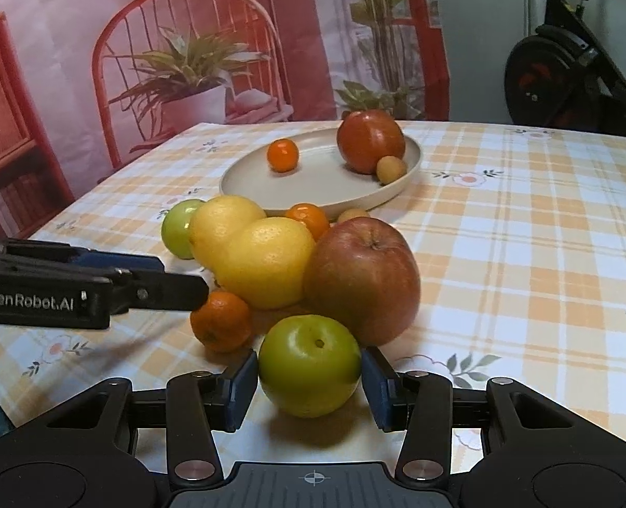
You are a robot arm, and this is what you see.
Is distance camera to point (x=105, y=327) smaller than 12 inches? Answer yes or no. yes
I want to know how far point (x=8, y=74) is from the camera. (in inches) 20.3 inches
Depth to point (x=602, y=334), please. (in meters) 0.167 meters
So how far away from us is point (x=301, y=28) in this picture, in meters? 0.777 meters
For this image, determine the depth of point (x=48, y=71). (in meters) 0.563 meters
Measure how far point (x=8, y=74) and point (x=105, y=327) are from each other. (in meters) 0.743 meters
